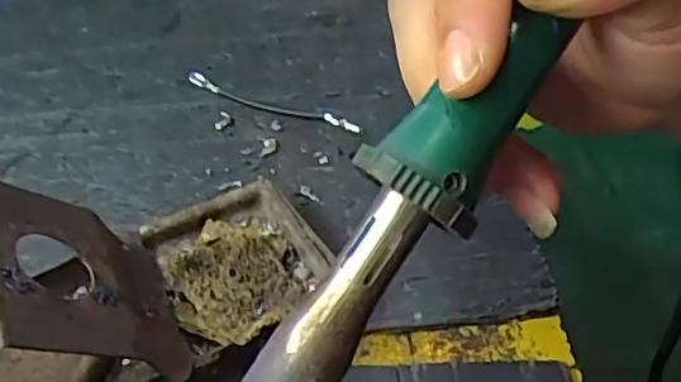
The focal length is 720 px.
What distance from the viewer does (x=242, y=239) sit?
288 mm

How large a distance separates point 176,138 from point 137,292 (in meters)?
0.128

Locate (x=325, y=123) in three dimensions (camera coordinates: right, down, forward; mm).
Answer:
(-7, -35, 368)

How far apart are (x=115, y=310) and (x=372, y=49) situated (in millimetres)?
230

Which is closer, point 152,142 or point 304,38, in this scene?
point 152,142

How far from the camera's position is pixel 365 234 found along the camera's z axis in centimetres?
16.9

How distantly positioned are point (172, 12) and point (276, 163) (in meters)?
0.137

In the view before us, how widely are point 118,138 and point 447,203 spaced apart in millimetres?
249

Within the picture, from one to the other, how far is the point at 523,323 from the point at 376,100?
0.489 ft

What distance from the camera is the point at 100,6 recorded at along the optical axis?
43.2 cm

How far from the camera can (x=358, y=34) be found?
1.355 feet

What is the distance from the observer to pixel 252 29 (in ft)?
1.356

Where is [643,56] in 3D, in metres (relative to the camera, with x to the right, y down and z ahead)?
(0.077, -0.034, 0.182)

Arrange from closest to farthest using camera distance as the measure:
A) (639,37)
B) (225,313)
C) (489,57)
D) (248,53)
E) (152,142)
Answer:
(489,57)
(639,37)
(225,313)
(152,142)
(248,53)

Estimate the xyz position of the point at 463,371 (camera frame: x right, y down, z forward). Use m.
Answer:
(0.046, 0.068, 0.269)

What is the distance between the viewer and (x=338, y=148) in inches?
14.14

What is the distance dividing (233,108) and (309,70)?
4.9 centimetres

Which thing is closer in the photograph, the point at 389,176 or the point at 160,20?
the point at 389,176

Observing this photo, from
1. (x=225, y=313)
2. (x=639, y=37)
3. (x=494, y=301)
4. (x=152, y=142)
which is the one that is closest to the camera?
(x=639, y=37)

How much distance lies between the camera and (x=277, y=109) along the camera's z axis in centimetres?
37.8

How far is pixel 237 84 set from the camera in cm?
38.9

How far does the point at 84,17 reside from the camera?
1.400 ft

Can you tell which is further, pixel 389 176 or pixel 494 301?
pixel 494 301
